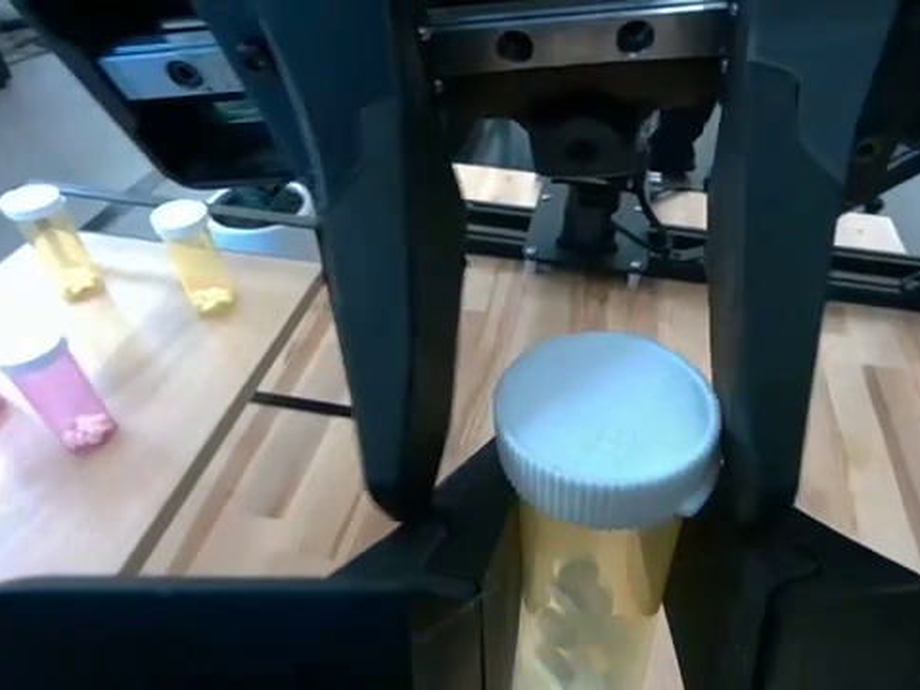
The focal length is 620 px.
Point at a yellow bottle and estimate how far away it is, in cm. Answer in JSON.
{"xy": [29, 204], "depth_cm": 33.3}
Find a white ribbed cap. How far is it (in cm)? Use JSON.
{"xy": [179, 217], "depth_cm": 33.1}
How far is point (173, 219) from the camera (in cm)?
33.0
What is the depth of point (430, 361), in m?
0.08
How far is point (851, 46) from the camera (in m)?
0.08
